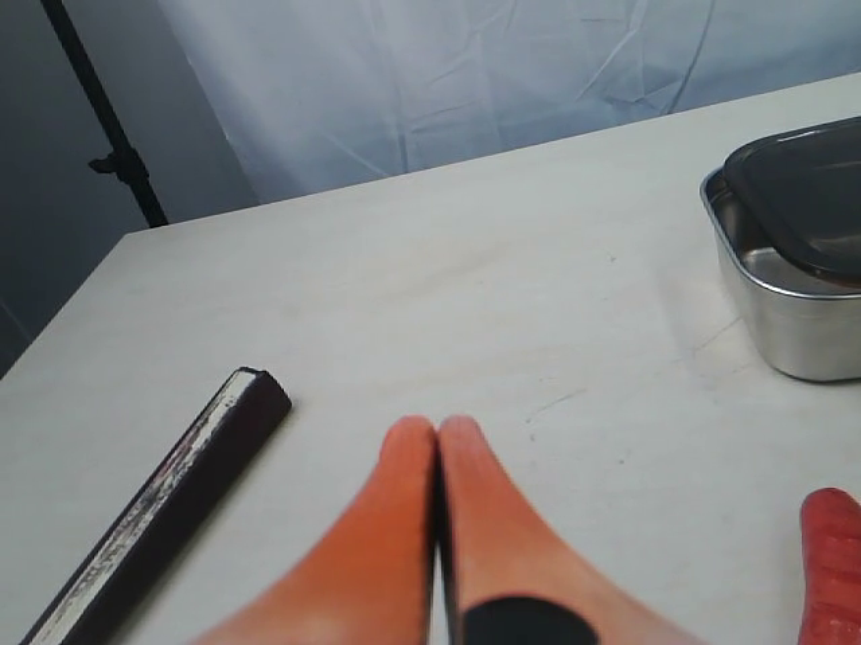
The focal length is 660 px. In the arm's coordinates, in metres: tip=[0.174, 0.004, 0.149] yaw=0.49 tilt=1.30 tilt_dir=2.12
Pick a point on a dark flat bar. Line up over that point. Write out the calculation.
Dark flat bar: pixel (163, 511)
Going straight down, the gripper lands: below the image
Error right in the image ≈ -0.175 m
Error up in the image ≈ 0.135 m
Image right, in the arm's axes = (cos(yaw), sin(yaw)) = (cos(0.49), sin(0.49)) = (0.882, 0.471)
Image up, in the arm's axes = (-sin(yaw), cos(yaw)) = (-0.471, 0.882)
Move = error right × image right + error up × image up = -0.175 × (0.882, 0.471) + 0.135 × (-0.471, 0.882) = (-0.218, 0.037) m
Goal = tip + move = (0.174, 0.004) + (-0.218, 0.037) = (-0.044, 0.041) m
Distance to move = √((-0.218)² + 0.037²) = 0.221 m
Lined up to begin with (within 0.02 m)? 0.221 ≥ 0.02, so no
